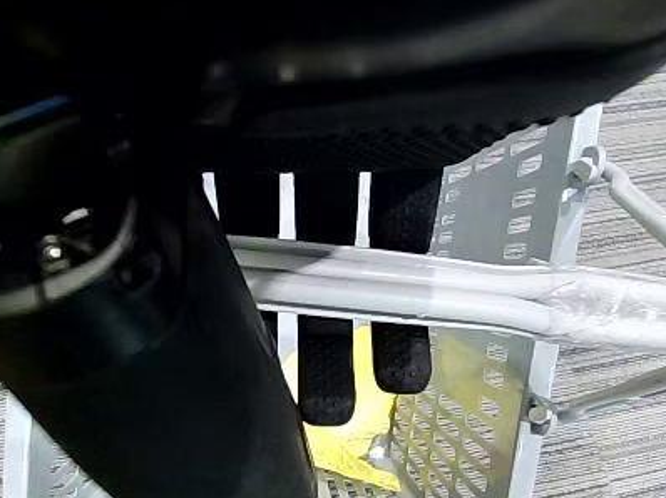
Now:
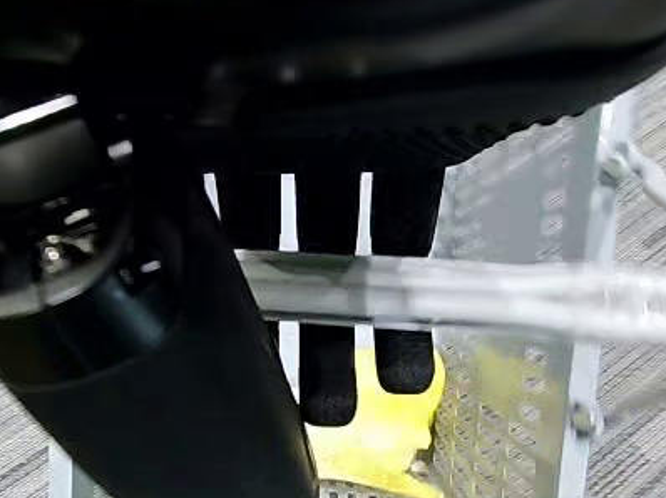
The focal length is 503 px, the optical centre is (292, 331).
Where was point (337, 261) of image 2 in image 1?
moved
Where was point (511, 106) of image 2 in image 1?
on the gripper
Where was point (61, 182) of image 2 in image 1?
on the gripper
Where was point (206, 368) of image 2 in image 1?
on the gripper
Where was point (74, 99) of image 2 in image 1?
on the gripper
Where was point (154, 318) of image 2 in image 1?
on the gripper
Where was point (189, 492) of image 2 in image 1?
on the gripper
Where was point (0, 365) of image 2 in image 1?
on the gripper
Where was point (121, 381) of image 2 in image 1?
on the gripper
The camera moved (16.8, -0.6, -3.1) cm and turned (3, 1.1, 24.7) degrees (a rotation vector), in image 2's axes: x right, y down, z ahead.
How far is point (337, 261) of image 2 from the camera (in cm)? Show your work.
Same point in image 1: it moved, so can't triangulate
Depth by eye: about 12.1 cm
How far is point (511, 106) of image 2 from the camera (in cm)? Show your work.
Same point in image 1: it moves with the camera, so can't triangulate
Depth by eye: about 5.6 cm
